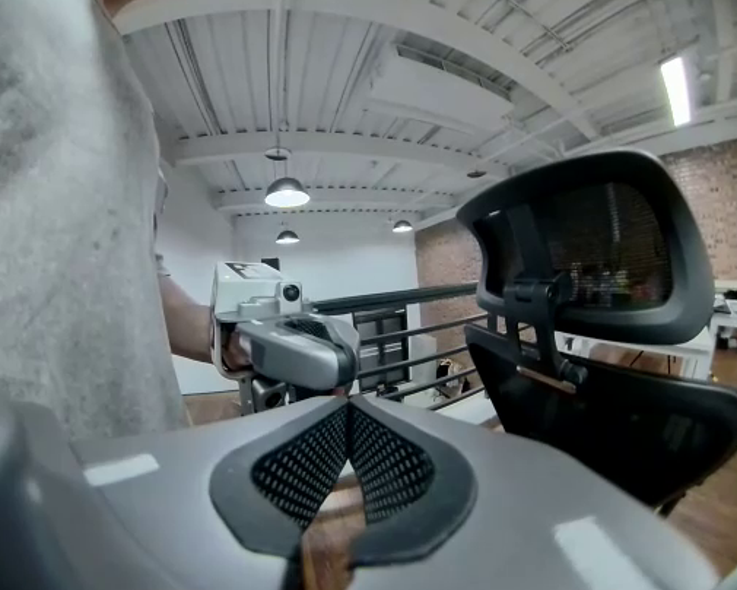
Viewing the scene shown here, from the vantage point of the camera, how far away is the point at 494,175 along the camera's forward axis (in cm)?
358.1

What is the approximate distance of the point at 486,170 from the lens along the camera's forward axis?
11.485 ft

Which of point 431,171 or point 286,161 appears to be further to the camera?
point 431,171

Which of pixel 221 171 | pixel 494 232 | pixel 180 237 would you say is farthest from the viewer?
pixel 221 171

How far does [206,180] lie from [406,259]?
18.235 ft

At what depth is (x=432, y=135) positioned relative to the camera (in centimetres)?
273.0

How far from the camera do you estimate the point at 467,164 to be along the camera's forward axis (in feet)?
10.746

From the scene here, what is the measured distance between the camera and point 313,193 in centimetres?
433.3

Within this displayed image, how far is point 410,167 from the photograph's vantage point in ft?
12.448

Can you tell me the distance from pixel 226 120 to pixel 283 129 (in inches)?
27.52

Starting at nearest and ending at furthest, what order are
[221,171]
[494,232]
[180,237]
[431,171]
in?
[494,232] < [180,237] < [221,171] < [431,171]

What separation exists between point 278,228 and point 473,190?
16.703ft

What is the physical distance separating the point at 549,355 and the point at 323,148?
3110 millimetres

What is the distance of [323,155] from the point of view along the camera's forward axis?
8.589 feet

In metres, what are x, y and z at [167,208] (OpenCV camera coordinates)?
(-2.524, -1.106, 2.039)

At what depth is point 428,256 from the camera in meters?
6.713

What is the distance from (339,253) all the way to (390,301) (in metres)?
5.073

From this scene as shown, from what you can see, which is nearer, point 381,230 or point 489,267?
point 489,267

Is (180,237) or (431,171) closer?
(180,237)

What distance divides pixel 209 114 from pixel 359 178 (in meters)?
2.974

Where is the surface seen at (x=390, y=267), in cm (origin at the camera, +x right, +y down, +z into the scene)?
(66.7, -81.6, 662.6)

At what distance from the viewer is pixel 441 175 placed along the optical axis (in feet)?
13.953

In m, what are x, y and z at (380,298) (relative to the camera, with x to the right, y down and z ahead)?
(0.065, 0.020, 1.214)
